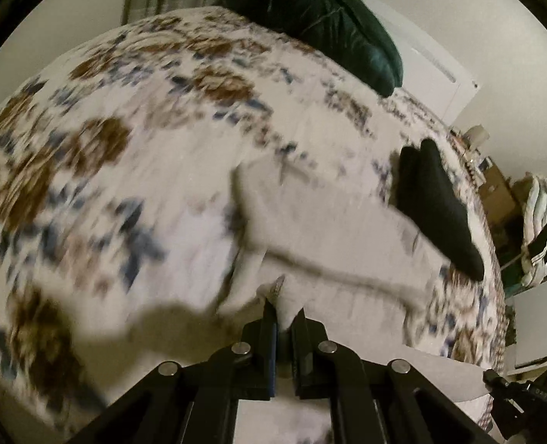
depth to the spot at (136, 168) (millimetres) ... 296
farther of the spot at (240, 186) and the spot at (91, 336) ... spot at (240, 186)
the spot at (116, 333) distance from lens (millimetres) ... 197
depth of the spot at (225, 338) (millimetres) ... 236
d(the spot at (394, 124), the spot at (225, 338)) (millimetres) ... 877
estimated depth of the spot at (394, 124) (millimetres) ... 746
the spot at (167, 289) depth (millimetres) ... 242
